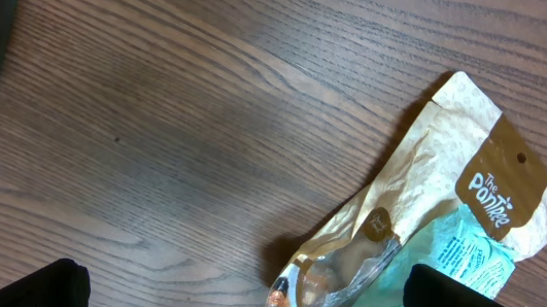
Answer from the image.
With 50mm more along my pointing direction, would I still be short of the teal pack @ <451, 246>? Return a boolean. true
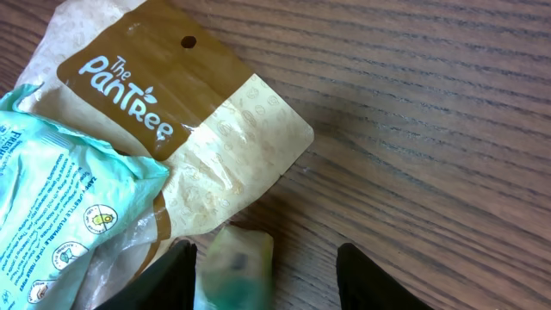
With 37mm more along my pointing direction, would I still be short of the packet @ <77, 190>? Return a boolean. false
